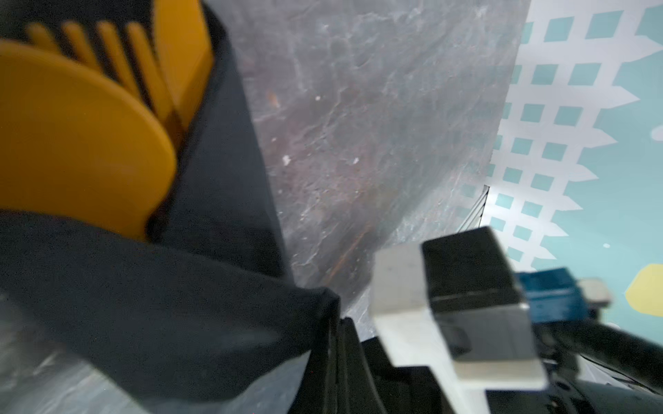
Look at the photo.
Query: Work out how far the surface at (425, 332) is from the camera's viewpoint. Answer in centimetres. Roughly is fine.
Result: 7 centimetres
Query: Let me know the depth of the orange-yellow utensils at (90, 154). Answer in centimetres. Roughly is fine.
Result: 6 centimetres
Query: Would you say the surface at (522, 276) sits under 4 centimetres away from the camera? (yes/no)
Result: no
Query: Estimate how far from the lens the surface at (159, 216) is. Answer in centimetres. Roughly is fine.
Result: 7 centimetres
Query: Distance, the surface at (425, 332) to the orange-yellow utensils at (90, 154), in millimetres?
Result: 103 millimetres
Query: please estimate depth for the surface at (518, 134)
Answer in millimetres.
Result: 457 millimetres
